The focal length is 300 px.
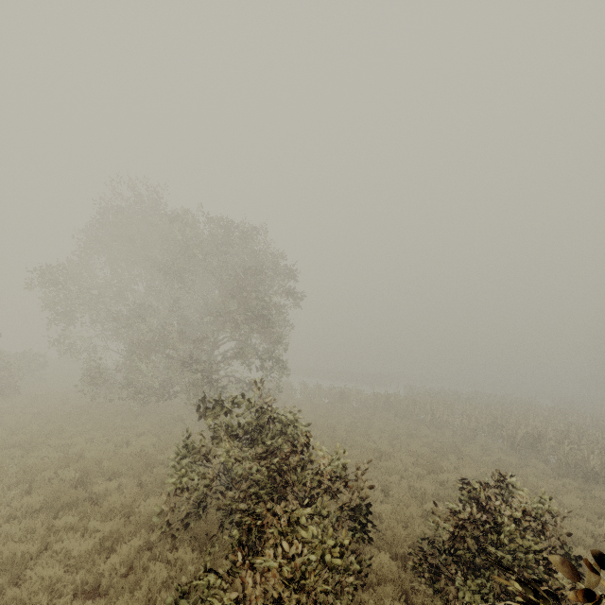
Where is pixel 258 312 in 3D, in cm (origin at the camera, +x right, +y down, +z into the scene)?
(-236, 53, 1625)

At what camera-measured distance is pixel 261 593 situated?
3.19 m

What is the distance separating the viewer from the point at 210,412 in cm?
688

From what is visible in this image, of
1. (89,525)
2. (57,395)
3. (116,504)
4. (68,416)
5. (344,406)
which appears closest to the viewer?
(89,525)

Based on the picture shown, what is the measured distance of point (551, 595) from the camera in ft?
6.92

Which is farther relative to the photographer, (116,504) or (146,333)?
(146,333)

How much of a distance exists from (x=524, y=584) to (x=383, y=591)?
15.8 feet

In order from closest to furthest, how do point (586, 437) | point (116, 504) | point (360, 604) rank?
point (360, 604) → point (116, 504) → point (586, 437)

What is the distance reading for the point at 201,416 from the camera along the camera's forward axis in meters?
7.64

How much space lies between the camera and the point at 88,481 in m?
9.44

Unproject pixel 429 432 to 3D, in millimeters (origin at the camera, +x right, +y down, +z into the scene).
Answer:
(7861, 8036, 18703)

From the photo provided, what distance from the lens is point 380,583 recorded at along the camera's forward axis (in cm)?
627

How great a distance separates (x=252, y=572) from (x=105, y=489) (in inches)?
278

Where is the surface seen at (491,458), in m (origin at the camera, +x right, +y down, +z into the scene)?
(9.21, 7.64, 14.77)

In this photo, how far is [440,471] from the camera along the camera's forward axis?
42.4 feet

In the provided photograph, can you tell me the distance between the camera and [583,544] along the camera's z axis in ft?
26.1

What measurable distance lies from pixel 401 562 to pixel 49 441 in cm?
1292

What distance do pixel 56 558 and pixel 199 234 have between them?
1457cm

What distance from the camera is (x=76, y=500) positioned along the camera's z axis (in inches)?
310

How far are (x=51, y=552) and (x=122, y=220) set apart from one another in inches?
712

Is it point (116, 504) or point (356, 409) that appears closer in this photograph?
point (116, 504)

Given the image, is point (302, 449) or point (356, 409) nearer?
point (302, 449)
